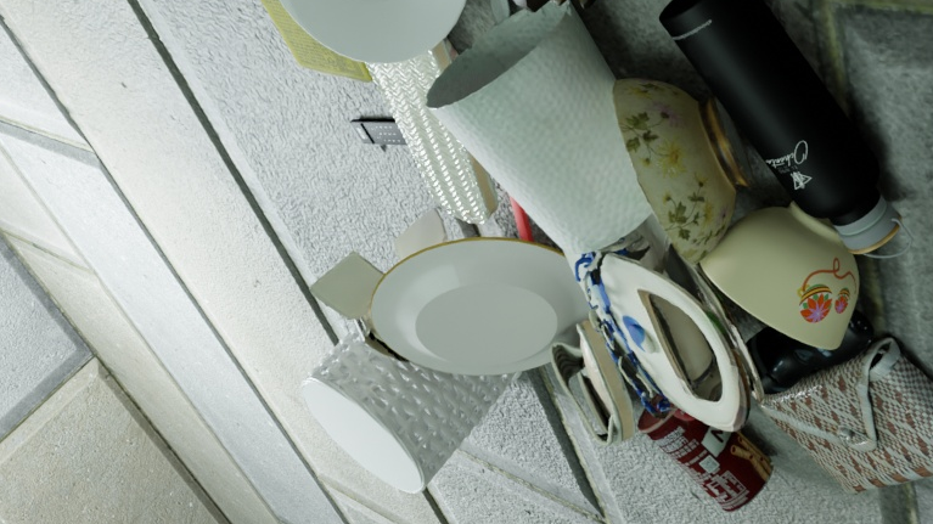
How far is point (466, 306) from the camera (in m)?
1.098
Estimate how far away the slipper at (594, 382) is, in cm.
109.6
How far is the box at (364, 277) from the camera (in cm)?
115.8
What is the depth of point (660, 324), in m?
0.859
